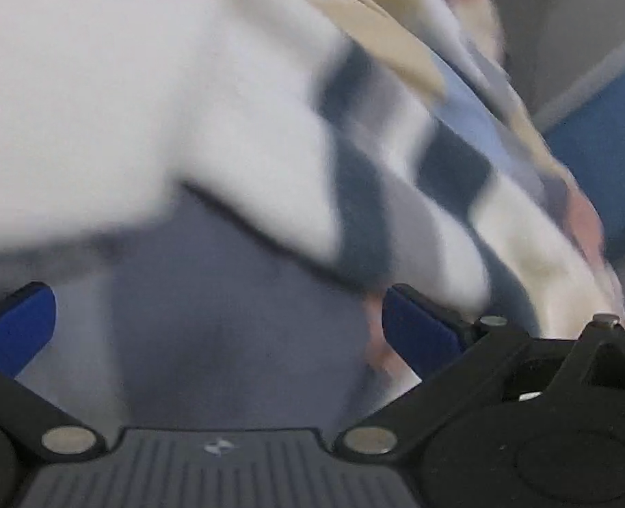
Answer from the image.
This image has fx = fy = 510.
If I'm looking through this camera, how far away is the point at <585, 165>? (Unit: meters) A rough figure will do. 1.38 m.
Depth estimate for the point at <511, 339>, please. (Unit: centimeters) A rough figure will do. 10 cm.
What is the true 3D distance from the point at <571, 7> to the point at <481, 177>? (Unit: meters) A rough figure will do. 1.28 m.
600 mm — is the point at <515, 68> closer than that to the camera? No.
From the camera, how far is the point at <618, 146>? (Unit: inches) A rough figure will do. 52 in.
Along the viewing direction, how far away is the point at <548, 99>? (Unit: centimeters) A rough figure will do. 142 cm.
